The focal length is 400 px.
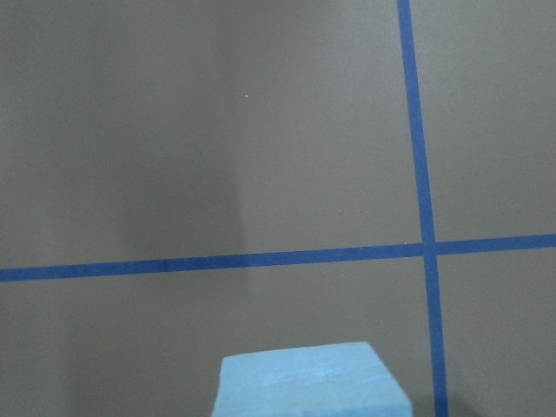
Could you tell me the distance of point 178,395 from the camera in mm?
303

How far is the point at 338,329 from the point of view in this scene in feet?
1.00

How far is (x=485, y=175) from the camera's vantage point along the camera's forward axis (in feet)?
1.02

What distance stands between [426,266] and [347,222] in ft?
0.22

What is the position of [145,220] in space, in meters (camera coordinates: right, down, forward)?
(-0.102, 0.008, 0.310)

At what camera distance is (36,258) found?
1.014 feet

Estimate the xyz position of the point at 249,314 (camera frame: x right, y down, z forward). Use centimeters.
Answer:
(-2.1, 8.0, 30.7)

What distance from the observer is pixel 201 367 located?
0.999 ft

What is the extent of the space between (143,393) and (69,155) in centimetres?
19.1

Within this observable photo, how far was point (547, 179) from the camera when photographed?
1.016 feet

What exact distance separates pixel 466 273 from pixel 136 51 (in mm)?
308

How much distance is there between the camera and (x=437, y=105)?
31.3cm

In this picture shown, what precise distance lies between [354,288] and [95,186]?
215 millimetres

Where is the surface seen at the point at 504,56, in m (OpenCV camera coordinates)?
(0.177, -0.121, 0.314)

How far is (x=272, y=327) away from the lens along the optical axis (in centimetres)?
30.6

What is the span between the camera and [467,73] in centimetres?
31.4

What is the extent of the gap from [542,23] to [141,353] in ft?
1.32

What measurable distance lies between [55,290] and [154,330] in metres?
0.08
